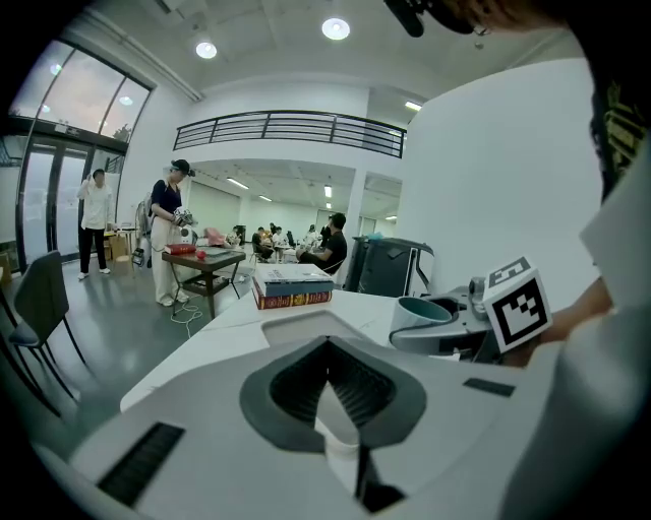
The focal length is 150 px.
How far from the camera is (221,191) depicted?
4950 mm

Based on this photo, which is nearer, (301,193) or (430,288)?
(430,288)

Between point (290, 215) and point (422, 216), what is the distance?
4.595 m

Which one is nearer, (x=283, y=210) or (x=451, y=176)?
(x=451, y=176)

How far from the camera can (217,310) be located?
1.660 m

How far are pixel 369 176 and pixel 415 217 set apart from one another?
4.619 feet

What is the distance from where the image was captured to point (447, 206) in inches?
55.15

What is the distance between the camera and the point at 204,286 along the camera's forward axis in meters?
1.251

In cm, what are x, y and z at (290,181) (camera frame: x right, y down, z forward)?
(-107.1, -238.5, 419.9)

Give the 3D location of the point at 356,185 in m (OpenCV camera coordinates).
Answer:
(0.569, -1.450, 2.721)

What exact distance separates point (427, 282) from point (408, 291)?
0.254 m

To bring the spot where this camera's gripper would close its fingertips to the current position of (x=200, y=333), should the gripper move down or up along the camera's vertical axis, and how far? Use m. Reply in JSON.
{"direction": "down", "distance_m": 0.117}

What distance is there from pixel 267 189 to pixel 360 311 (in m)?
5.738

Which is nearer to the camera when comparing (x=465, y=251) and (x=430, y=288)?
(x=465, y=251)

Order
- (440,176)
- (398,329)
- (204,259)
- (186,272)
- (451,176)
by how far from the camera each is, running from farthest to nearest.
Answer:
(186,272) > (440,176) > (451,176) > (204,259) > (398,329)

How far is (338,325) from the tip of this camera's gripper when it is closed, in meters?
0.332

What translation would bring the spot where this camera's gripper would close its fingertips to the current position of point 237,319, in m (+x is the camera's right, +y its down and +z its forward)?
(-0.252, 0.106, 0.264)

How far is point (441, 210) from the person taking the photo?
148.8 centimetres

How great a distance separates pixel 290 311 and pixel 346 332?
19.1 centimetres

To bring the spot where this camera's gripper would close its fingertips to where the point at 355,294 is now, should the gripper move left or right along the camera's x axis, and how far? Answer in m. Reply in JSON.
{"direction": "right", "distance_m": 0.130}

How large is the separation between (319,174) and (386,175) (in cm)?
155.9

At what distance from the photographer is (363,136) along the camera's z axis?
2654mm

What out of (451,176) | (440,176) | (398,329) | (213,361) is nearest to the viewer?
(398,329)

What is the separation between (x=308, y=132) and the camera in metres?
2.672

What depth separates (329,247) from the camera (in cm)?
186.0

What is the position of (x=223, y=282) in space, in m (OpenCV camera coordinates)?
(-1.025, 0.214, 1.355)

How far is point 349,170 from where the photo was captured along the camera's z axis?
281.8 centimetres
